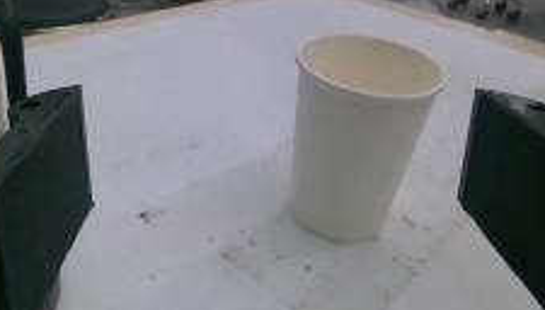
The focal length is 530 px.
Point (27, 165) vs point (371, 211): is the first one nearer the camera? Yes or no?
yes
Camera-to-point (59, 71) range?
approx. 407 millimeters
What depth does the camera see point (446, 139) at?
approx. 392 millimeters
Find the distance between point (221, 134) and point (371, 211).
approx. 127 millimeters
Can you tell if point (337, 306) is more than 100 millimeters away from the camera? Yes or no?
yes
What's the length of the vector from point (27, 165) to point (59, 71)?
approx. 366 millimeters
